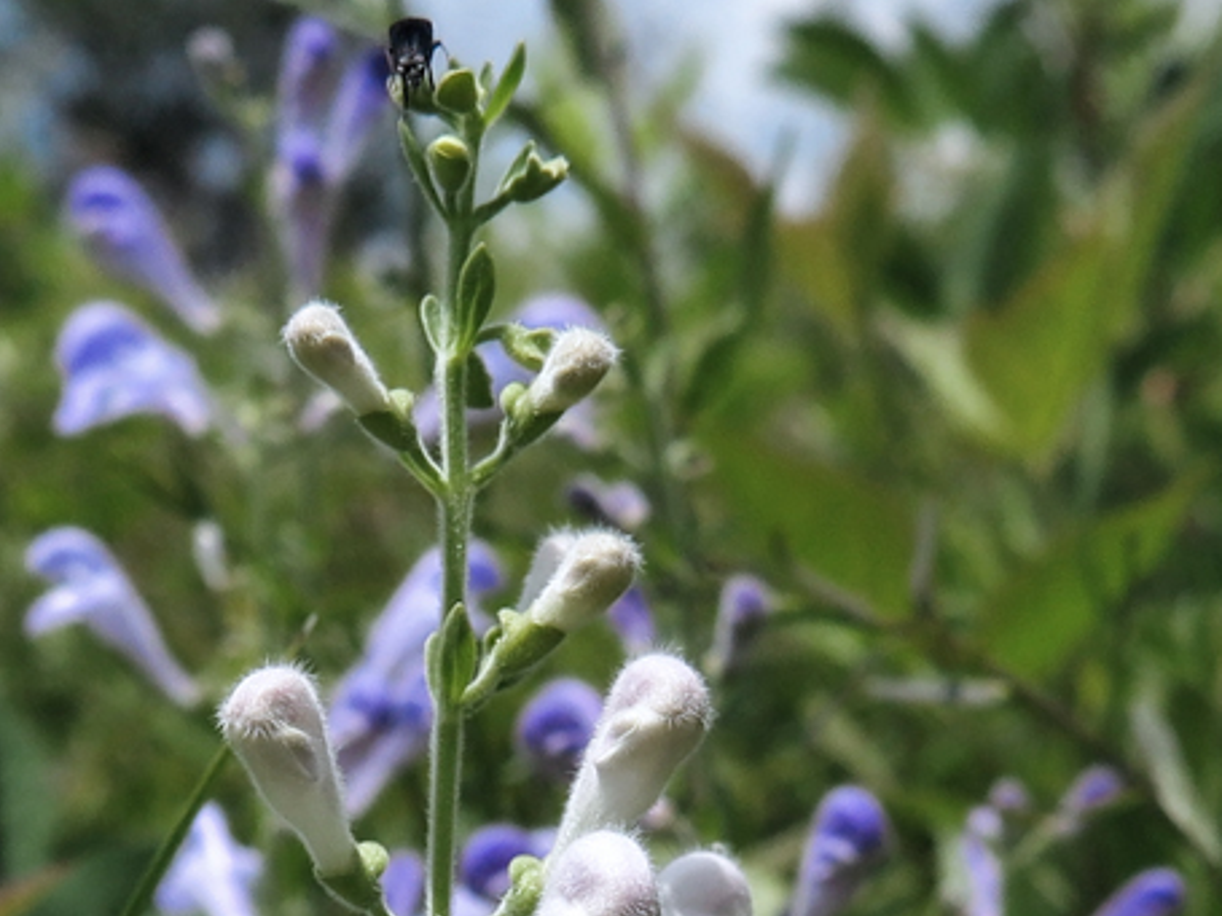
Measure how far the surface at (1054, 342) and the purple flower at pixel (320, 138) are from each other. 3 inches
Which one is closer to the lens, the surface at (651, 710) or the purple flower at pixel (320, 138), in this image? The surface at (651, 710)
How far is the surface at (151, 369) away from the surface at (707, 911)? 3 inches
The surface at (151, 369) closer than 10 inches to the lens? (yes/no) Yes
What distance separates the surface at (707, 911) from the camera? 5 inches
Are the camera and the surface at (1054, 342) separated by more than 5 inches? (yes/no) Yes
